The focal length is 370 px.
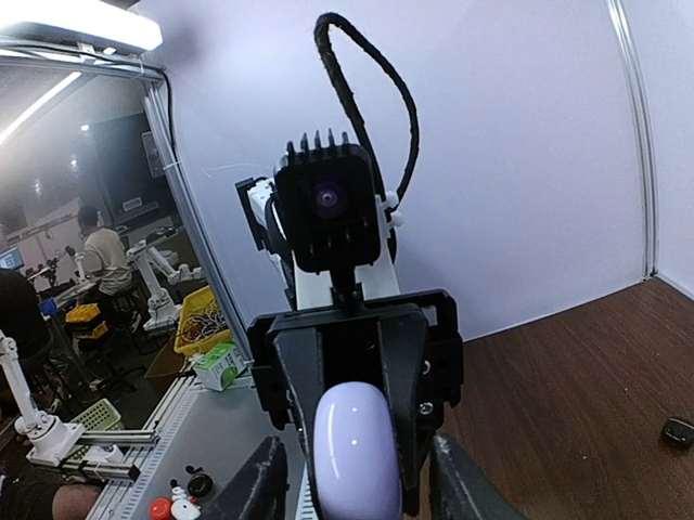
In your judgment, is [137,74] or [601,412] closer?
[601,412]

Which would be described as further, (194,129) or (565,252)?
(565,252)

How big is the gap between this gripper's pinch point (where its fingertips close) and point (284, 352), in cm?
5.9

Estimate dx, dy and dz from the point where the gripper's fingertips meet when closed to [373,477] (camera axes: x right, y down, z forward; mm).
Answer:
(3, -1, -14)

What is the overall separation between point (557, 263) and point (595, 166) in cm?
23.5

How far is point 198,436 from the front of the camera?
0.67 m

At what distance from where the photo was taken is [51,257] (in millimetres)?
2886

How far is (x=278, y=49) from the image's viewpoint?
612 millimetres

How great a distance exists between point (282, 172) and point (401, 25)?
2.078ft

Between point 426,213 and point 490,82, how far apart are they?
29.3 centimetres

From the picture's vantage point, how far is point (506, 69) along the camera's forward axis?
24.02 inches

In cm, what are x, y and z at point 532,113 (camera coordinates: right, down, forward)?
(36.0, -28.9, 63.5)

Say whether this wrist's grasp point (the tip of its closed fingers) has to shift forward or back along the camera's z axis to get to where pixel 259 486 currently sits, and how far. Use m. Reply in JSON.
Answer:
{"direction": "back", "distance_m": 0.025}

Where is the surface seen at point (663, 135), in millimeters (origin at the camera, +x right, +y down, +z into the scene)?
(673, -264, 568)

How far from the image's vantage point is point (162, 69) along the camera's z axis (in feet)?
2.02

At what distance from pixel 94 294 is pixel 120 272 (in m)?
0.36

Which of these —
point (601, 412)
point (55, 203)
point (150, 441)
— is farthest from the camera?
point (55, 203)

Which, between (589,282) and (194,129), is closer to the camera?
(194,129)

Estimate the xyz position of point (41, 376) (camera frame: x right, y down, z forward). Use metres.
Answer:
(-2.502, 0.957, 2.116)

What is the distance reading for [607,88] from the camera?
1.982 feet

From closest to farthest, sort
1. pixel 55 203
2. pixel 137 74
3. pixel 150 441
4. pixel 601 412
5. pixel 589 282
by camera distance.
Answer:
1. pixel 601 412
2. pixel 137 74
3. pixel 150 441
4. pixel 589 282
5. pixel 55 203

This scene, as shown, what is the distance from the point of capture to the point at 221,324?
3.319 ft

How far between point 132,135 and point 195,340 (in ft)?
1.94

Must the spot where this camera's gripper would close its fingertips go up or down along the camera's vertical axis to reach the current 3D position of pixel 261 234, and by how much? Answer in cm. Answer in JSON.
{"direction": "up", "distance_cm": 8.7}

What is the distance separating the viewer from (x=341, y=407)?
9.5 cm

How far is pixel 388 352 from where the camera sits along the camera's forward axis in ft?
0.45

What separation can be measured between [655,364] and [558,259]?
328mm
